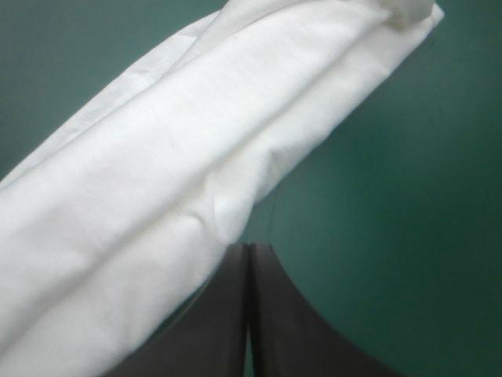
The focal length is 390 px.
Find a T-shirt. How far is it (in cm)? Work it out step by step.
Pixel: (181, 157)
Opposite edges: (111, 81), (247, 220)
Size in the image = √((247 - 111)² + (220 - 81)²) = 194 px
Real size ≈ 11.7 cm
Depth = focal length × real size / size in the image = 390 × 11.7 / 194 = 23.5 cm
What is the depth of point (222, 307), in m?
0.081
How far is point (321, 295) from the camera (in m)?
0.240
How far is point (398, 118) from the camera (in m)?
0.281
